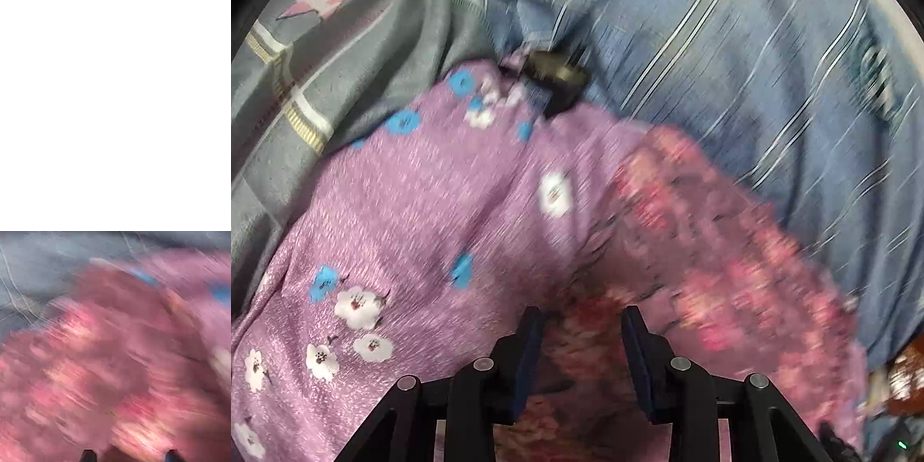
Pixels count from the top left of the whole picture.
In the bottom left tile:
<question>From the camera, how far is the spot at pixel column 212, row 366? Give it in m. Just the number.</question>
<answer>0.140</answer>
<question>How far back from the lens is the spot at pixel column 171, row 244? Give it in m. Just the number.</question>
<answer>0.221</answer>
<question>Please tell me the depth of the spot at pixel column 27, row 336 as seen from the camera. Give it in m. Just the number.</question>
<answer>0.271</answer>
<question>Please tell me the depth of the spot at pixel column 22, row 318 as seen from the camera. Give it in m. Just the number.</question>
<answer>0.279</answer>
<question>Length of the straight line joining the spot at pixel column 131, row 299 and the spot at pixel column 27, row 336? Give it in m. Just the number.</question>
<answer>0.148</answer>
